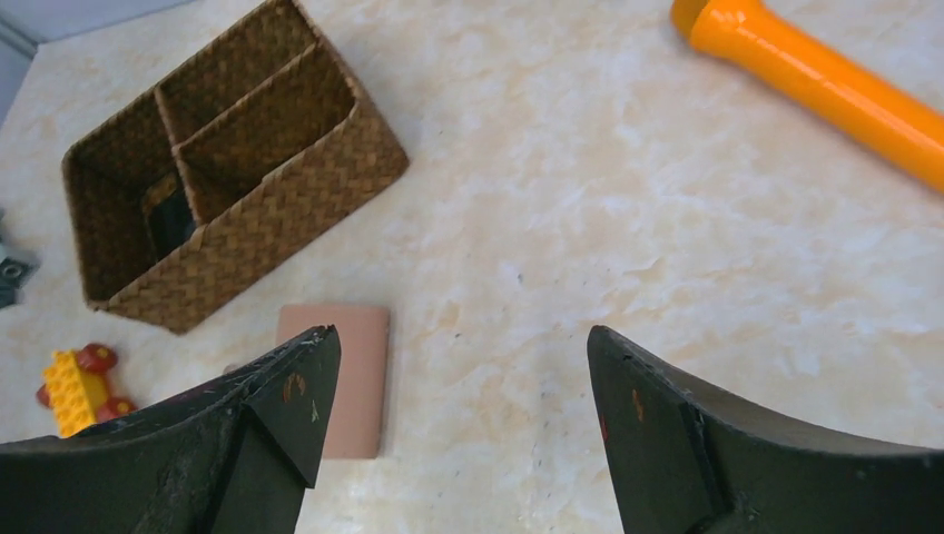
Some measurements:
The woven basket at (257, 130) lies to the gripper's left.
The woven basket appears at a camera distance of 411 mm.
